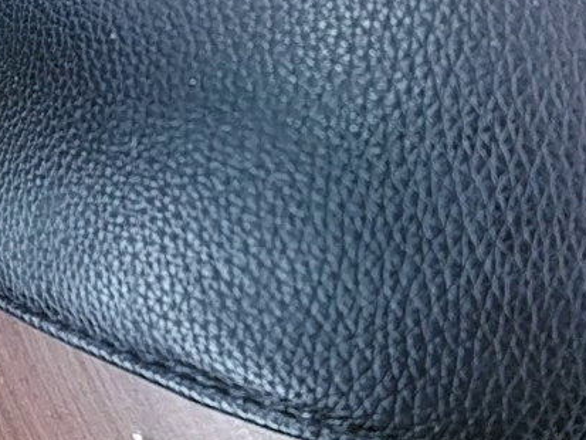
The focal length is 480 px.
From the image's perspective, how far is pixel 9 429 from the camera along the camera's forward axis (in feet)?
0.470

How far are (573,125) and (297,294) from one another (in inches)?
2.46

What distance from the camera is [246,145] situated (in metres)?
0.094

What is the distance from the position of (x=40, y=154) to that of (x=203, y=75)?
0.157ft

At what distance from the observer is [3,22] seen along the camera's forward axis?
0.379ft

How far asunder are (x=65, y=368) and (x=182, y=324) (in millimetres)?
61

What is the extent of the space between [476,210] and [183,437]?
9.3 cm

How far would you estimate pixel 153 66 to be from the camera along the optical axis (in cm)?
9.9

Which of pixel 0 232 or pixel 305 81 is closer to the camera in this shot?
pixel 305 81

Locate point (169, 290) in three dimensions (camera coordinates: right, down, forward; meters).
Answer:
(-0.026, 0.014, 0.097)

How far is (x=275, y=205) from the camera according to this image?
0.092 metres

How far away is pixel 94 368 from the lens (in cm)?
12.5

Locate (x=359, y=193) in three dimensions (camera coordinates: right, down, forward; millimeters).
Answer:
(12, -5, 88)

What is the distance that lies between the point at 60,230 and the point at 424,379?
87 millimetres

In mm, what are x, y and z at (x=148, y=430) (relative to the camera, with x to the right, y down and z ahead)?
(-41, 58, 121)

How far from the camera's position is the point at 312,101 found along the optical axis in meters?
0.090

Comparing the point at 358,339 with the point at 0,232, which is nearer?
the point at 358,339

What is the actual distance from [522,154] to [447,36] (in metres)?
0.027

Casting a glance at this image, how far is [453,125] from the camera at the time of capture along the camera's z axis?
0.085 meters

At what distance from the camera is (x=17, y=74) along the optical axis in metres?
0.113
